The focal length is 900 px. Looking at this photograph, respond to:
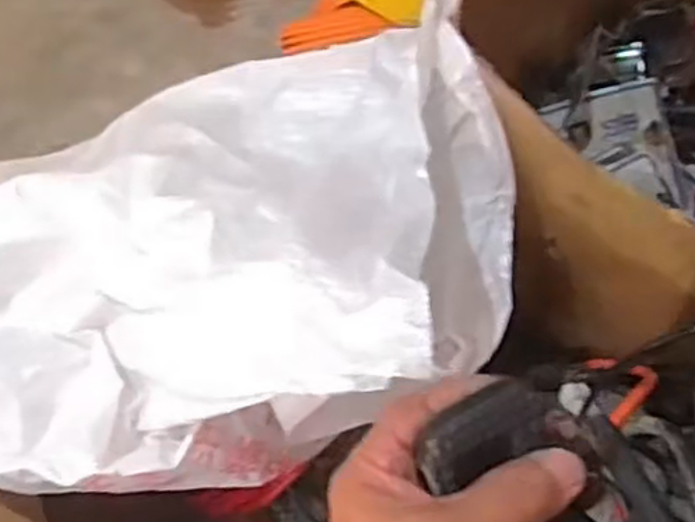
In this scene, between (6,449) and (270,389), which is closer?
(270,389)

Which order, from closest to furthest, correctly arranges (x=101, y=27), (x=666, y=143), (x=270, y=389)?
(x=270, y=389)
(x=666, y=143)
(x=101, y=27)

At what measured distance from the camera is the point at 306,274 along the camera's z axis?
483 millimetres

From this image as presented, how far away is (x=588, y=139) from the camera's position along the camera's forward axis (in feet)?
2.682

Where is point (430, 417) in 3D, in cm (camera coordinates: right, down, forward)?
(3.4, 6.4, 37.0)

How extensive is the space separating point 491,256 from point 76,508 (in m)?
0.564

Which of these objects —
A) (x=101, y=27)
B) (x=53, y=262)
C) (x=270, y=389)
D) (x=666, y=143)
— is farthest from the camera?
(x=101, y=27)

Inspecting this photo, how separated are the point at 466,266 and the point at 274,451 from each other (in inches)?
7.49

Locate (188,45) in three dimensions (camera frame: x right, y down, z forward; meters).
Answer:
(-0.250, -0.337, 1.397)

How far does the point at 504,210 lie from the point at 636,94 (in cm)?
24.8

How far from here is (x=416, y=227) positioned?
530mm

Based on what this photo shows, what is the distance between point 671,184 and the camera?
31.42 inches

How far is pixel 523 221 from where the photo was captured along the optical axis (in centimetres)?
72.9

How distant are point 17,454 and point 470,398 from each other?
357mm

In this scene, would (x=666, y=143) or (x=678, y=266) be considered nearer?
(x=678, y=266)

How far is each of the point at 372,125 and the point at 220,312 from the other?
21.5cm

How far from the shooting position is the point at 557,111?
2.603ft

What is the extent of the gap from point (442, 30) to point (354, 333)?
11.42 inches

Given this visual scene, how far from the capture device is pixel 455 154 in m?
0.672

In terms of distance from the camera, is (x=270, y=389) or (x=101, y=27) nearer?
(x=270, y=389)

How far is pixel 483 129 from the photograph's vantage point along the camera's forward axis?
63.3 cm

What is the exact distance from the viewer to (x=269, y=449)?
616 mm

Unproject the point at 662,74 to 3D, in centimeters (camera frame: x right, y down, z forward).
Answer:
(33.9, -20.1, 97.4)
